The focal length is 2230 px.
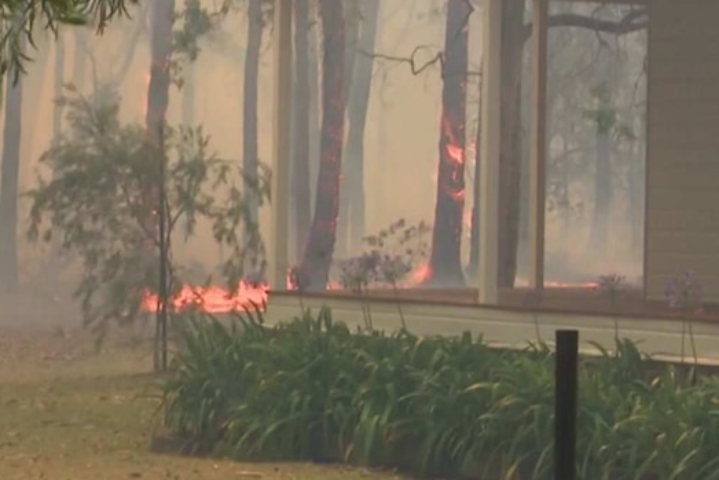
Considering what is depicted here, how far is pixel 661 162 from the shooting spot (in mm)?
16515

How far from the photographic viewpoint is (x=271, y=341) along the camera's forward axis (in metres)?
15.4

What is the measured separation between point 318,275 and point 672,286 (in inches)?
732

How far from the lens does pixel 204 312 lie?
1929 centimetres

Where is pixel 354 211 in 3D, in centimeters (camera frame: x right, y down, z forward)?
(-18, -95, 7356)

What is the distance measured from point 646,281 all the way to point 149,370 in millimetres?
8899

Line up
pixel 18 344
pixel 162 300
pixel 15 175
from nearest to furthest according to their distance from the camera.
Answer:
pixel 162 300 → pixel 18 344 → pixel 15 175

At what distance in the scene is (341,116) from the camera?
40.3 meters

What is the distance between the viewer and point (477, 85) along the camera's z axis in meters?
60.2

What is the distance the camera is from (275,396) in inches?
583

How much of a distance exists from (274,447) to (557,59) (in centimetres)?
4744

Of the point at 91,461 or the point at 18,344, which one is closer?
the point at 91,461

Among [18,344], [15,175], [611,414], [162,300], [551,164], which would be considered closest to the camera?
[611,414]

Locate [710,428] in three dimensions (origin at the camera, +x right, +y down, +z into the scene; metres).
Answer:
(1.92, 1.03, 12.18)

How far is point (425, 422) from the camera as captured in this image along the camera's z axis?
1379 centimetres

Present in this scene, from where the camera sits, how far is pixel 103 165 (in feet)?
76.2

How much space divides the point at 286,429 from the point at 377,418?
0.85 meters

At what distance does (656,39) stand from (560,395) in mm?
11584

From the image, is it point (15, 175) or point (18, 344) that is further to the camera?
point (15, 175)

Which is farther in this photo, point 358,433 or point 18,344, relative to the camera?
point 18,344

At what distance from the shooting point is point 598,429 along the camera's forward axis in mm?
12714

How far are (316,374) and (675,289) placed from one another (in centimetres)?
242

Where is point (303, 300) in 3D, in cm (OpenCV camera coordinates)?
(-40, 43, 1593)
